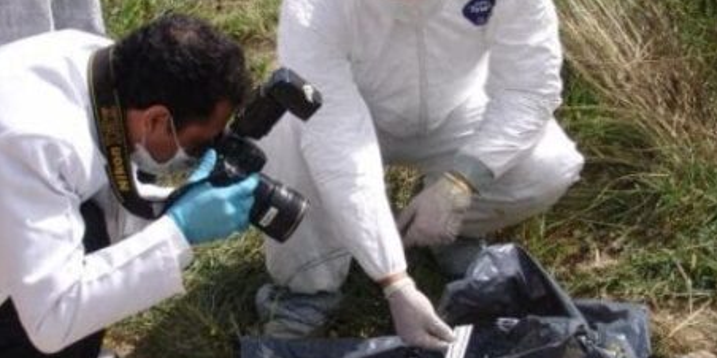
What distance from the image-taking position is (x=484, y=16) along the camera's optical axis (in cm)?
318

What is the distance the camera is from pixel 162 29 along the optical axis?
2437mm

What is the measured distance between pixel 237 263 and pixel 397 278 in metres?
0.82

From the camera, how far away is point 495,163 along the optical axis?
313 cm

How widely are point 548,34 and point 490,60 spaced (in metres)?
0.15

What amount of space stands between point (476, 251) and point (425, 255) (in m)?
0.18

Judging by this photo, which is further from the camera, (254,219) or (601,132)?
(601,132)

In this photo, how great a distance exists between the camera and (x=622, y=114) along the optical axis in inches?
149

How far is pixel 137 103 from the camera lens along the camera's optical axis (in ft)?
8.07

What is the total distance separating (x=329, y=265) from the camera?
10.8 feet

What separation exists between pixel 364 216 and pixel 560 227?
0.92 m

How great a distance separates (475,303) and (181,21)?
1.05 m

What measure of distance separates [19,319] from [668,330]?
61.0 inches

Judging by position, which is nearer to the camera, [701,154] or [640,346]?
[640,346]

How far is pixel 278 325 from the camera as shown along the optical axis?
10.6 feet

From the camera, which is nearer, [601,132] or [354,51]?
[354,51]

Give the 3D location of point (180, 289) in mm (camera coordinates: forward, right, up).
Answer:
(2604, -355, -219)

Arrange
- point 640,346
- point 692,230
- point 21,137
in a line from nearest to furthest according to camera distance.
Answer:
point 21,137 → point 640,346 → point 692,230

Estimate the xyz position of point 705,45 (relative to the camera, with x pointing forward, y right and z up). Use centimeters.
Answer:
(389, 100, 39)

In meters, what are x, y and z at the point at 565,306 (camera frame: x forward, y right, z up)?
(2.95, 0.46, -0.28)

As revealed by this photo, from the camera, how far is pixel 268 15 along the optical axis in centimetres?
492

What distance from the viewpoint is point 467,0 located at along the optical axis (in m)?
3.15

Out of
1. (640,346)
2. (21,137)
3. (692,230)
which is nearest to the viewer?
(21,137)
